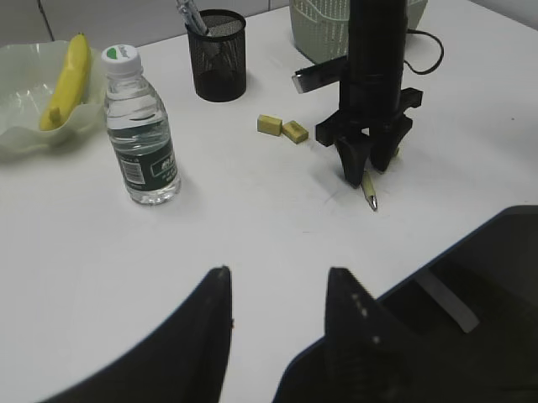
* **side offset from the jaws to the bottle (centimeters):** left by 12.5
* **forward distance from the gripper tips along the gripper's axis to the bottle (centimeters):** 28.3
